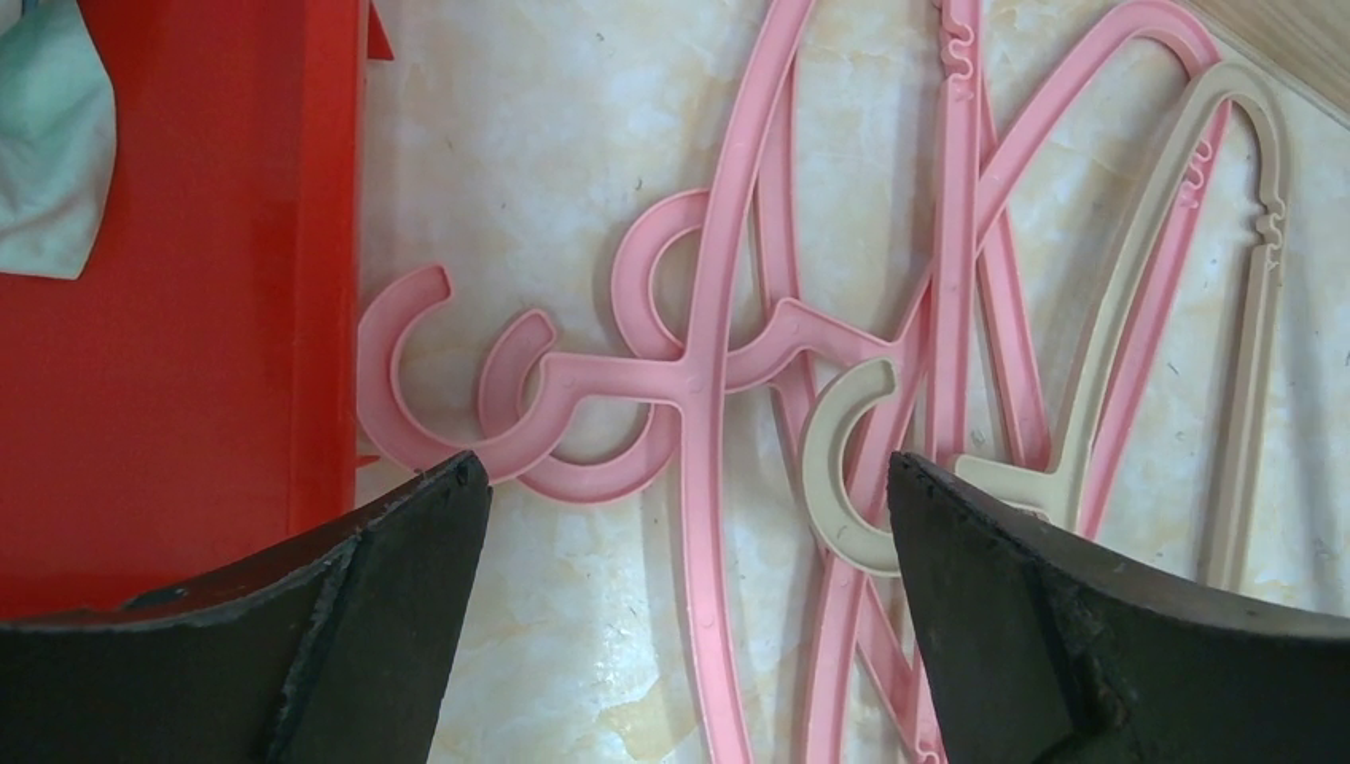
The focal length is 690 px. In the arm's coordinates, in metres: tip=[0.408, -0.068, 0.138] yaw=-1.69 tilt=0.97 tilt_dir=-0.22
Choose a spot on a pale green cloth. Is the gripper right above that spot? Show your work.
Pale green cloth: at (58, 115)
Where the gripper would land: (641, 461)
Offset right in the image ≈ -0.197 m
Offset up in the image ≈ 0.114 m
Image right, in the arm's axes = (cos(yaw), sin(yaw)) = (cos(-1.69), sin(-1.69)) = (-0.119, -0.993)
Image up, in the arm's axes = (-sin(yaw), cos(yaw)) = (0.993, -0.119)
Move = offset right × image right + offset up × image up = -0.197 × (-0.119, -0.993) + 0.114 × (0.993, -0.119) = (0.137, 0.182) m
Target = tip + move = (0.408, -0.068) + (0.137, 0.182) = (0.545, 0.114) m
Distance to move = √(0.137² + 0.182²) = 0.228 m
Lined up (within 0.02 m)? 0.228 ≥ 0.02, so no
